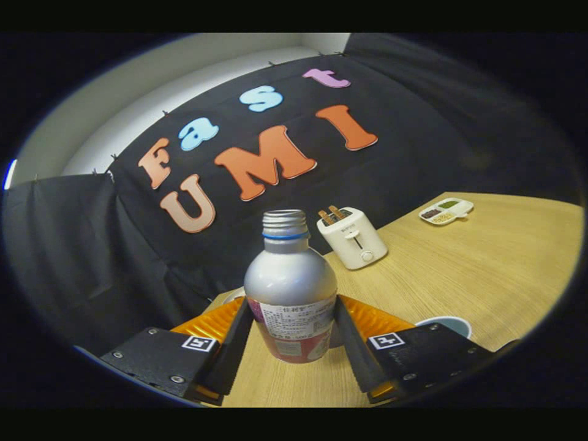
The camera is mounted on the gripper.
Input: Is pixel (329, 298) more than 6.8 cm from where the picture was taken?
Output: Yep.
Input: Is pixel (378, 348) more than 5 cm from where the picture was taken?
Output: Yep.
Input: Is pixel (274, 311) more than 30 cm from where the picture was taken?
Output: Nope.
